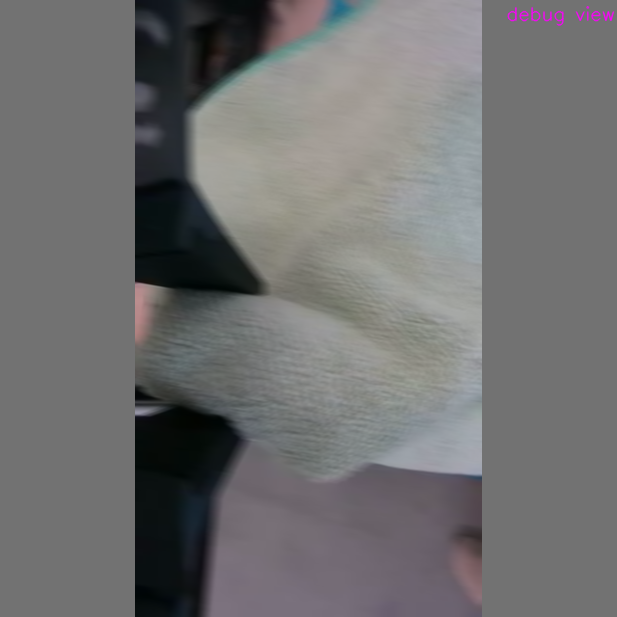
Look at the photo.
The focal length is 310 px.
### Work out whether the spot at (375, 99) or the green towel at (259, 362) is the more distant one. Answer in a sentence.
Seen from the camera, of the spot at (375, 99) and the green towel at (259, 362) the further one is the spot at (375, 99).

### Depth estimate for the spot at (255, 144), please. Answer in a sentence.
The distance between the camera and the spot at (255, 144) comes out to 135 millimeters.

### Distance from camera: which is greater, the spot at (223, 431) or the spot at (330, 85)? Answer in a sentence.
Of the spot at (223, 431) and the spot at (330, 85), the one with the larger depth is the spot at (330, 85).

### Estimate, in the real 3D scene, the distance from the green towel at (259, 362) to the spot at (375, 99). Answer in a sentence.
The Euclidean distance from the green towel at (259, 362) to the spot at (375, 99) measures 117 millimeters.

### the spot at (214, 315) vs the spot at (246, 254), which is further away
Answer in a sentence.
Comparing how far the spot at (214, 315) and the spot at (246, 254) are from the camera, the farther is the spot at (246, 254).

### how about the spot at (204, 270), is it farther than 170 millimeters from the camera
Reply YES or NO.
NO

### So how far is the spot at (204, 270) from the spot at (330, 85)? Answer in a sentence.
The distance separating the spot at (204, 270) and the spot at (330, 85) is roughly 113 millimeters.

